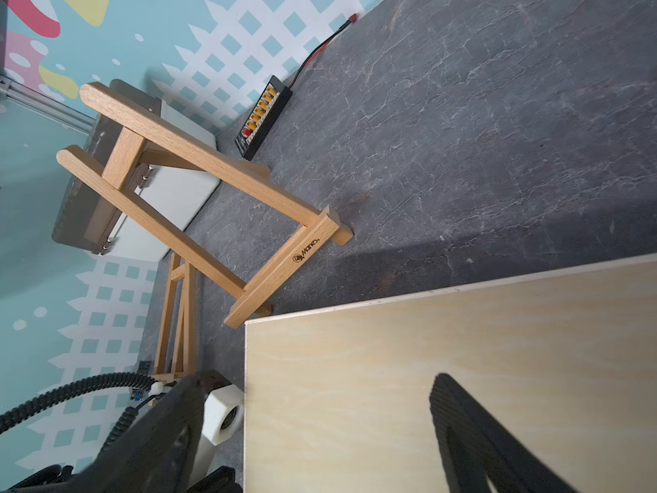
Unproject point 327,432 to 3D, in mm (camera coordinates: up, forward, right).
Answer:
(-122, 198, -1)

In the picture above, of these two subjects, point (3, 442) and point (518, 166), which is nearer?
point (518, 166)

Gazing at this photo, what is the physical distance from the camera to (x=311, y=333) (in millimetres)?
212

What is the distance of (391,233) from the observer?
0.306 m

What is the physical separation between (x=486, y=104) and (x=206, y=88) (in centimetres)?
56.3

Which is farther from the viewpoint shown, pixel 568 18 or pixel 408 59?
pixel 408 59

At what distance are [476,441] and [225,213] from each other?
0.588m

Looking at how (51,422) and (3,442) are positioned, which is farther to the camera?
(51,422)

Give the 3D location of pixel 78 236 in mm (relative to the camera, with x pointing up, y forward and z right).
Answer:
(20, 578, -545)

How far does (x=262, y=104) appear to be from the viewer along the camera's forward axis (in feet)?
1.732

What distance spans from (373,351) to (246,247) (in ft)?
1.159

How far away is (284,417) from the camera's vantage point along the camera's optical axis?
21.4 cm

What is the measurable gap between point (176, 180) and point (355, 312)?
489 mm

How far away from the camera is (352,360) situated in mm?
200

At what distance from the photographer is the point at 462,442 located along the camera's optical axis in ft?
0.251

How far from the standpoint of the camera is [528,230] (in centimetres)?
22.4

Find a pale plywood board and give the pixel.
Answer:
(486, 332)

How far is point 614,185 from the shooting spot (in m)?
0.198
